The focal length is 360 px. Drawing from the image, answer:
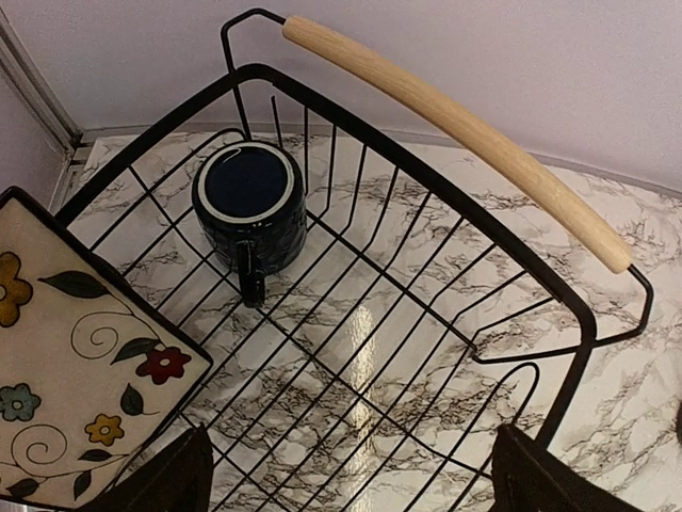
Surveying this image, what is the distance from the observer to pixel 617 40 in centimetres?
24.6

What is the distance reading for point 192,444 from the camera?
8.2 centimetres

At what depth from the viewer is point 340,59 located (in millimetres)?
187

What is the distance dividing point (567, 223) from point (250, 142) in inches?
8.74

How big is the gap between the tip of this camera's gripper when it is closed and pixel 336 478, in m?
0.231

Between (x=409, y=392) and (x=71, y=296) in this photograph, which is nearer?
(x=71, y=296)

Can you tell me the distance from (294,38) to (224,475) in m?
0.344

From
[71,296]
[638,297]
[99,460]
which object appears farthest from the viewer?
[638,297]

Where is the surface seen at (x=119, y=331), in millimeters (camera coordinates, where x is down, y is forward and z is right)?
(46, 208, -155)

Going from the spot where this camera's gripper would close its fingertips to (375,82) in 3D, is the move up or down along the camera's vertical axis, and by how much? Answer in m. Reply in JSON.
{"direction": "up", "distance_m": 0.154}

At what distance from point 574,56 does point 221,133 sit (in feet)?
1.309

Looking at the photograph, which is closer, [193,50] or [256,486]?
[256,486]

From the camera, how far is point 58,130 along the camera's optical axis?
353 millimetres

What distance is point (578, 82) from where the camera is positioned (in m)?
0.310

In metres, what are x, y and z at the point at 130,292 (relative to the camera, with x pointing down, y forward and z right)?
(0.019, 0.198, -0.137)

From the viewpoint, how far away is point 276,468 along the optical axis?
10.87 inches

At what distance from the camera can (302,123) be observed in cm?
39.4

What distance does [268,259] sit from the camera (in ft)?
0.903

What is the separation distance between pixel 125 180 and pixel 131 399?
0.252 meters

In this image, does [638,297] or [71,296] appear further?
[638,297]

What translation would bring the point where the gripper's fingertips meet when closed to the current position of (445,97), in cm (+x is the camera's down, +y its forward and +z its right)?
(-14.2, 8.2, 5.2)

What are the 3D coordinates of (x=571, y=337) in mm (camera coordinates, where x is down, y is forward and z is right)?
(83, 344, 251)

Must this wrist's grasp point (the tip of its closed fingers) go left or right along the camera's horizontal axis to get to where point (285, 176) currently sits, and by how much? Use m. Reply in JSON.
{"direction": "left", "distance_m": 0.046}

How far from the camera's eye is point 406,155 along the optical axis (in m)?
0.213

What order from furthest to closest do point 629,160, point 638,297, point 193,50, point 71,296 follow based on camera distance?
point 629,160 > point 638,297 > point 193,50 > point 71,296

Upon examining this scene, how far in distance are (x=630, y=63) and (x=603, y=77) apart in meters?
0.038

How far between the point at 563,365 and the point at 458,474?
0.532 ft
